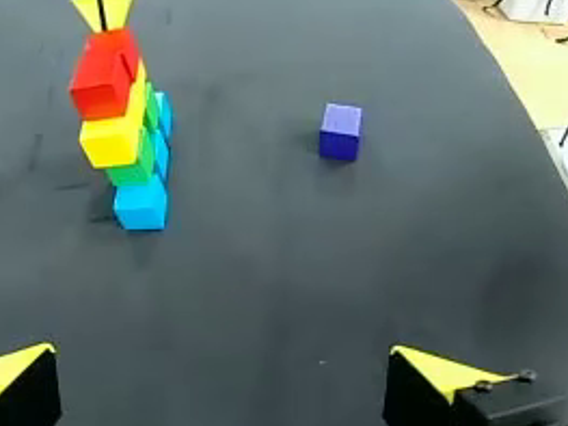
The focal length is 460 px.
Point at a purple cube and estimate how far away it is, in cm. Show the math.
Position in the image: (340, 135)
Endpoints: (338, 158), (342, 104)
Size in pixels = sqrt((342 - 338)**2 + (158 - 104)**2) = 54 px
Actual size ~ 4.2 cm
Distance from the camera = focal length * actual size / size in pixels = 460 * 4.2 / 54 = 35.8 cm
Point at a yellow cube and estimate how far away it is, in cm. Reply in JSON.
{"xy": [109, 143], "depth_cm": 28.5}
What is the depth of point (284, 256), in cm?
31.2
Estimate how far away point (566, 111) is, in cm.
125.6
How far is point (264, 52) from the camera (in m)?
0.44
